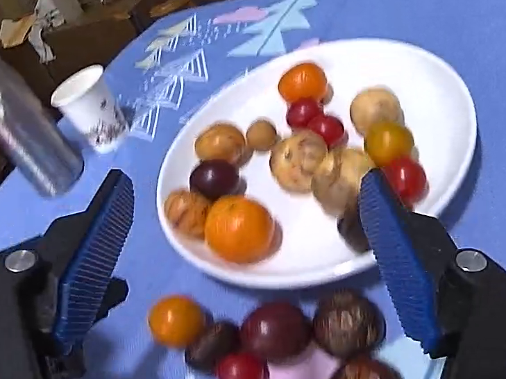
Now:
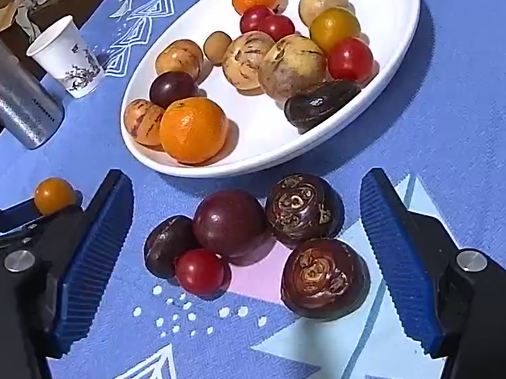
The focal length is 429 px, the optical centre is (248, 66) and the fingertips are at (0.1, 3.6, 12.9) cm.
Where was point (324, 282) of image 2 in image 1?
out of view
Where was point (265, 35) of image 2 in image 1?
[318, 137]
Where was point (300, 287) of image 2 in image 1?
out of view
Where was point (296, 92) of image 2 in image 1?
[350, 210]
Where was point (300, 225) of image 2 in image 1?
[347, 341]
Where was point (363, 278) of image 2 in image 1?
out of view
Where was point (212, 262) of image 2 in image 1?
[254, 365]
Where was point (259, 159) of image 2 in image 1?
[312, 276]
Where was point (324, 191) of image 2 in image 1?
[372, 313]
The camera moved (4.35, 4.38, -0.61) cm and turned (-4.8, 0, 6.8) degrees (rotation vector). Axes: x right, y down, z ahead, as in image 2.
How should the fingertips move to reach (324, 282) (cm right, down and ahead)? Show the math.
Same point in image 1: out of view, so can't triangulate
Depth: about 17.8 cm
Right of the camera: about 3.5 cm
Down from the camera: about 10.0 cm
Offset = (right, down, depth) - fingertips = (3.5, 10.0, 17.8) - (0.1, 3.6, 12.9) = (3.4, 6.4, 4.9) cm
Between the fingers? no
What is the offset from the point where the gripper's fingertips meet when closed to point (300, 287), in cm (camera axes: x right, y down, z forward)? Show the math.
Same point in image 1: out of view, so can't triangulate
Depth: about 18.2 cm
Right of the camera: about 2.5 cm
Down from the camera: about 10.4 cm
Offset = (right, down, depth) - fingertips = (2.5, 10.4, 18.2) - (0.1, 3.6, 12.9) = (2.4, 6.8, 5.3) cm
Between the fingers? no
